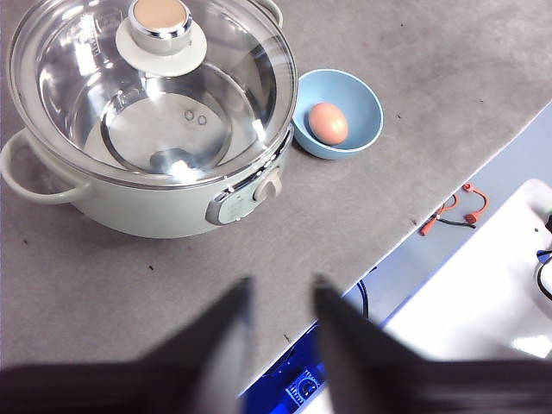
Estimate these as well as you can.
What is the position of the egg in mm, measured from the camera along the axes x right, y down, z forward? (56, -100, 472)
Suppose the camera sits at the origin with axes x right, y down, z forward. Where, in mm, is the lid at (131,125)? (-160, -87, 418)
